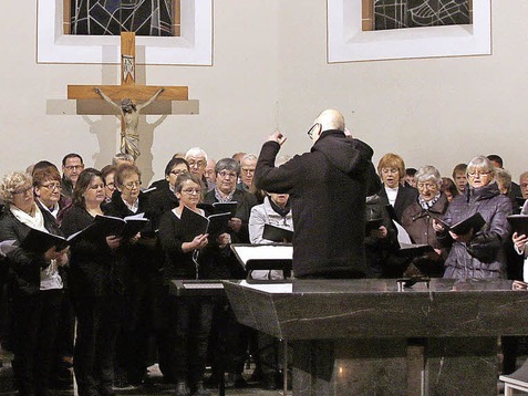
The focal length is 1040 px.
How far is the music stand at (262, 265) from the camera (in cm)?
660.9
